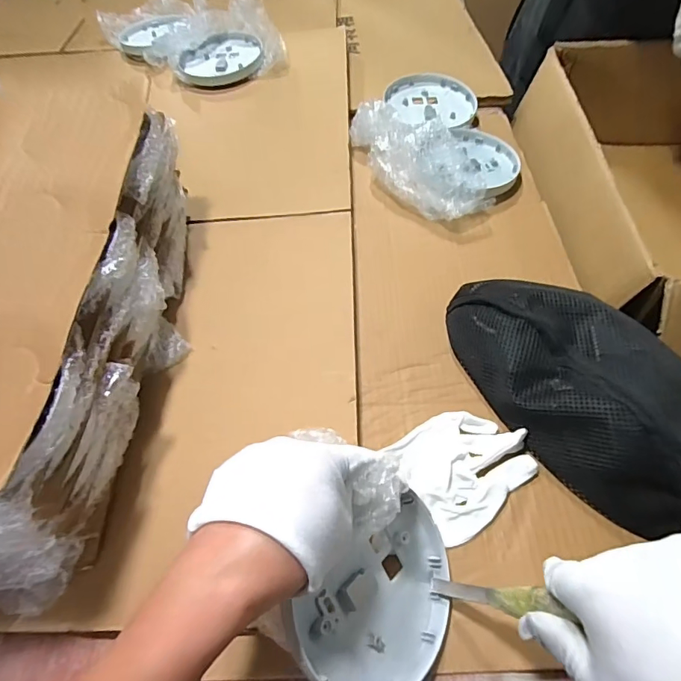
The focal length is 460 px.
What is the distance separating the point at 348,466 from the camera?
28.3 centimetres

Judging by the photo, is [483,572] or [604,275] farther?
[604,275]

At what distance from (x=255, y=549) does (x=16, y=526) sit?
0.144 meters

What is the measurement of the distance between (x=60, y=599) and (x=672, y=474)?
452 mm

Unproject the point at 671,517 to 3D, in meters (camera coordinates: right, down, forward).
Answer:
(0.246, 0.131, 0.340)

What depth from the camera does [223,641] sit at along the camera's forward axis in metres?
0.211

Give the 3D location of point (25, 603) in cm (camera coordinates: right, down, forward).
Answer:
(-22.9, 19.1, 33.1)

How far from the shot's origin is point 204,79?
70.8cm

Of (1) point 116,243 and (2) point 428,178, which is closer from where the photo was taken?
(1) point 116,243

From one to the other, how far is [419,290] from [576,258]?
185mm

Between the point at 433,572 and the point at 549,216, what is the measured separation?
444mm

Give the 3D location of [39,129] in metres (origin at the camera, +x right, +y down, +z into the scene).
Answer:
(-0.281, -0.197, 0.427)

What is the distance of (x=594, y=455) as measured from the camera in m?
0.369

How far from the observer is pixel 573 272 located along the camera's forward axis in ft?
1.701

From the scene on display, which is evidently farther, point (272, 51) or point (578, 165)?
point (272, 51)

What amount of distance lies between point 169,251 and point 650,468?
0.465 meters

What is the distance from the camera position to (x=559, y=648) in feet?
0.788

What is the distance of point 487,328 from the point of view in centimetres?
42.7

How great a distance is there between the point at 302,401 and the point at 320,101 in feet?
1.563

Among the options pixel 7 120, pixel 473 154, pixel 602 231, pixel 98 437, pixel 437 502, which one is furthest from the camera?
pixel 473 154

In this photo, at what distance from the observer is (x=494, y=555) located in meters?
0.364

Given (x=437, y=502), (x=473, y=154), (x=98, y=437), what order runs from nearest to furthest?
(x=98, y=437) → (x=437, y=502) → (x=473, y=154)

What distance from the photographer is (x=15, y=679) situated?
1.060ft
